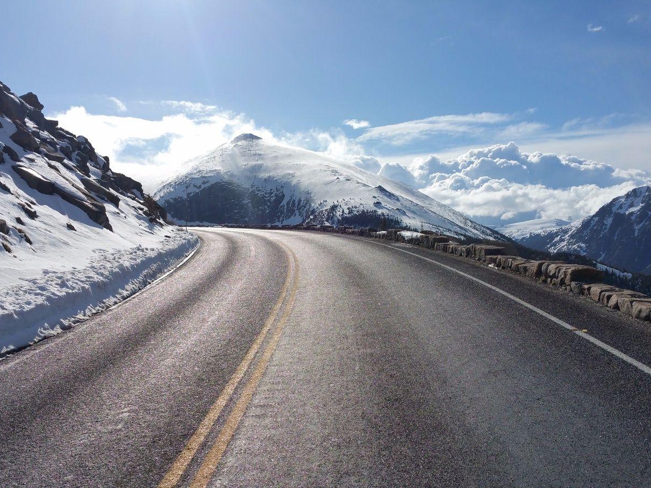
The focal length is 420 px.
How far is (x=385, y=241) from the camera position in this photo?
23.8 meters

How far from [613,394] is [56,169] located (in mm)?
23274

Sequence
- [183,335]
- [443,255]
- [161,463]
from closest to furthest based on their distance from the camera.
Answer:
[161,463]
[183,335]
[443,255]

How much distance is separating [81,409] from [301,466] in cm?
256

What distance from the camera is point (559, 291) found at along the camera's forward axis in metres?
9.25

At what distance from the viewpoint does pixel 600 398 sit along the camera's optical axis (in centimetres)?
417

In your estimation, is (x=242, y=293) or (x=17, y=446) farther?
(x=242, y=293)

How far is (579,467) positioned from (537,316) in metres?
4.46

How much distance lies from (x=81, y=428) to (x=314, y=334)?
129 inches

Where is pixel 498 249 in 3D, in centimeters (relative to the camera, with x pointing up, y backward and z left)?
(-20, -1452, -607)

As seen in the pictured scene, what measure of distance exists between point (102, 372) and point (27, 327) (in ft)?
8.99

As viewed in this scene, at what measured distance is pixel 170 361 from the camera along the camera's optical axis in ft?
18.5

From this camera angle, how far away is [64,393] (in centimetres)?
481

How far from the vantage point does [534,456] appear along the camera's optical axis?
10.7ft

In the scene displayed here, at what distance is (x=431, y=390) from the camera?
4.46 meters

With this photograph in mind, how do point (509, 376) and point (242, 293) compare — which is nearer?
point (509, 376)

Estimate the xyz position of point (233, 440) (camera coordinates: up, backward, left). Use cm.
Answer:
(-168, -363, 78)

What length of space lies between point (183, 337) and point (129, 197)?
26049 mm

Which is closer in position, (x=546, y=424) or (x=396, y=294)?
(x=546, y=424)

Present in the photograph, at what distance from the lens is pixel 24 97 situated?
30514 millimetres

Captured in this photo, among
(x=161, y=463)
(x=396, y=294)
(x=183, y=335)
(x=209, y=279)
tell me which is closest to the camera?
(x=161, y=463)

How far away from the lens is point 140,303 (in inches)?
368

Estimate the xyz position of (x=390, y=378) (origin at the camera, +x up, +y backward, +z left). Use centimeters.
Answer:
(-154, -482, -75)
